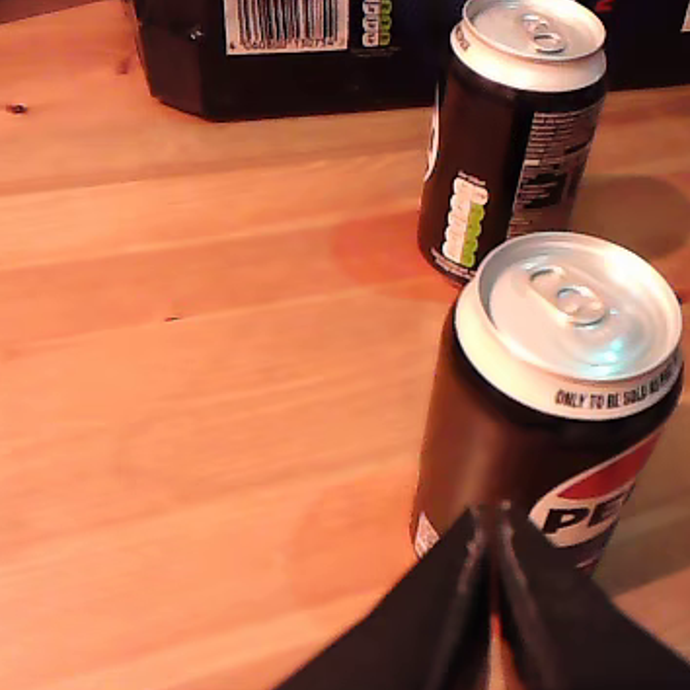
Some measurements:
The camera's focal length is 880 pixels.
Which would a lidar pulse from the camera bounce back from sooner: the top can at <529, 38> or the pepsi can at <558, 373>?
Options: the pepsi can | the top can
the pepsi can
Suppose one were moved onto the camera's line of sight to the other, both keeping their distances. Which of the top can at <529, 38> or the pepsi can at <558, 373> would be blocked?
Options: the top can | the pepsi can
the top can
Would the top can at <529, 38> mostly fit inside a crop of the image's right half?
Options: yes | no
yes
